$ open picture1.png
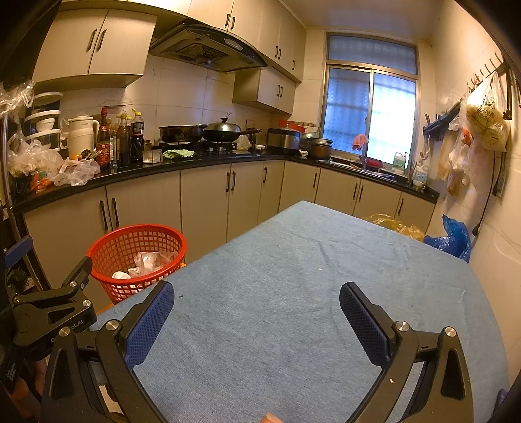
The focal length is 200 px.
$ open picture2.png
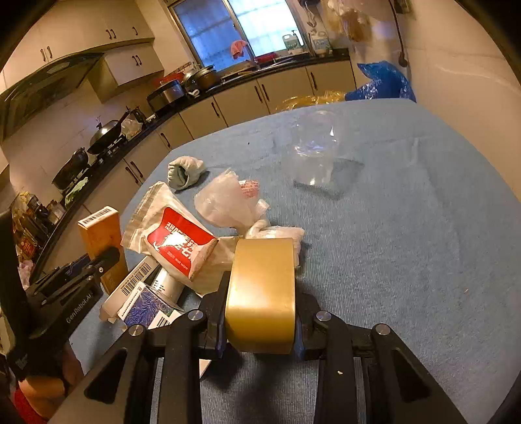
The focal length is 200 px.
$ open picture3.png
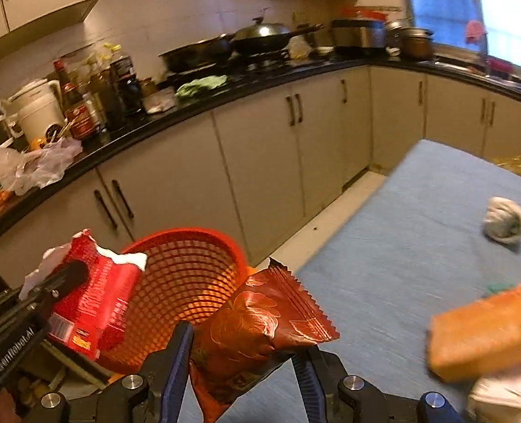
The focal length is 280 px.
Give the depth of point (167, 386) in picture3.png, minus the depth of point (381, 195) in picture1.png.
-1.32 metres
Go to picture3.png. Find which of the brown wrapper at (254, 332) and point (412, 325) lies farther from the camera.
point (412, 325)
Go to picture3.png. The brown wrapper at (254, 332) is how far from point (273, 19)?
1.93 metres
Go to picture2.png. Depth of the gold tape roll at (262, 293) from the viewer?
0.09 metres
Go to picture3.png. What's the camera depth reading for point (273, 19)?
1.51 metres
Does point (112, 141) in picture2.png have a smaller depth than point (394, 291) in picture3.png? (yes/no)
no
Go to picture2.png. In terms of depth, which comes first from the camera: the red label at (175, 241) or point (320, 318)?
point (320, 318)
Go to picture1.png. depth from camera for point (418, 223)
1.25 metres
